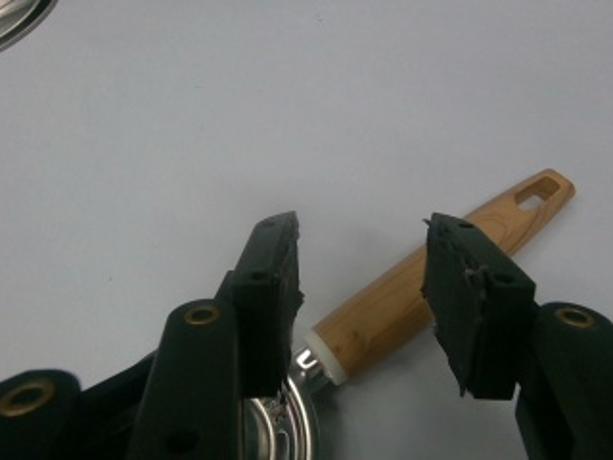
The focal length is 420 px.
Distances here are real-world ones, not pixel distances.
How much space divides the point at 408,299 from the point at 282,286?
2.74 inches

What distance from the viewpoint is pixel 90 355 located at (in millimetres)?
162

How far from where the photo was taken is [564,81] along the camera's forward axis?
20.4 cm

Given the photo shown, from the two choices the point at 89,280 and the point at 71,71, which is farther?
the point at 71,71

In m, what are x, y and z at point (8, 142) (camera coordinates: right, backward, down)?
(-0.157, -0.225, -0.046)

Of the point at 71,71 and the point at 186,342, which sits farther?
the point at 71,71

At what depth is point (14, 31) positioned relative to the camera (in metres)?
0.27

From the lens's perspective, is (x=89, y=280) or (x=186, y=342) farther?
(x=89, y=280)

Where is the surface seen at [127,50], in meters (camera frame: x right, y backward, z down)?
(-0.108, -0.254, -0.108)

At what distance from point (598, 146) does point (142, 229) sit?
209 millimetres

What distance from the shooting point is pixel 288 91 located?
22.1 cm

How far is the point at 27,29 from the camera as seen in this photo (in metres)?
0.27

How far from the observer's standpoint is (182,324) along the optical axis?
0.229 ft

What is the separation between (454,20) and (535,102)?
7.4cm

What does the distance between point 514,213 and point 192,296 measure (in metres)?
0.13

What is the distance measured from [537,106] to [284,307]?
182mm

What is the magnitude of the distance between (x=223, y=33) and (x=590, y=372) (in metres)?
0.26

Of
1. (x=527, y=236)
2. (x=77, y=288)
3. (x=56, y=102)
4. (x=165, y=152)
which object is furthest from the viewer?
(x=56, y=102)

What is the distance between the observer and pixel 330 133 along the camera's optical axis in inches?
8.00

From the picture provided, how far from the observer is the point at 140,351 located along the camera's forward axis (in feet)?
0.53

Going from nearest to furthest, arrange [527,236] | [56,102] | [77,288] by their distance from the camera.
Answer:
[527,236] → [77,288] → [56,102]

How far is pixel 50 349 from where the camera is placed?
0.17 metres

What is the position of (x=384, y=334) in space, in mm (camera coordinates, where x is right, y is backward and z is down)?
(25, -134, 34)
